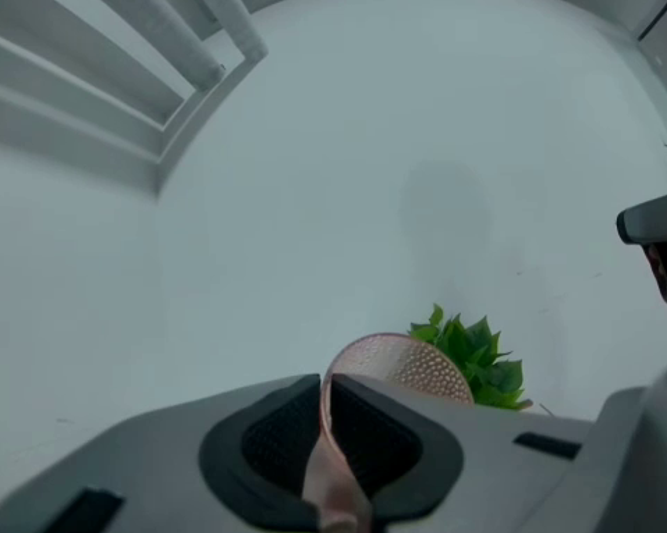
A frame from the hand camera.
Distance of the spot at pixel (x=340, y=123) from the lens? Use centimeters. 50.2 cm, roughly.
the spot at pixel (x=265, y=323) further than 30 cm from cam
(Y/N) Y
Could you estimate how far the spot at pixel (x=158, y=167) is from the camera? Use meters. 0.651 m.
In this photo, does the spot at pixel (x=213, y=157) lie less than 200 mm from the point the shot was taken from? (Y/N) N
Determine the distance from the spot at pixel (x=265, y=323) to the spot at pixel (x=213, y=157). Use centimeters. The distance is about 54.9 cm.
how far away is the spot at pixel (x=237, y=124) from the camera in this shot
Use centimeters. About 57.5 cm from the camera.
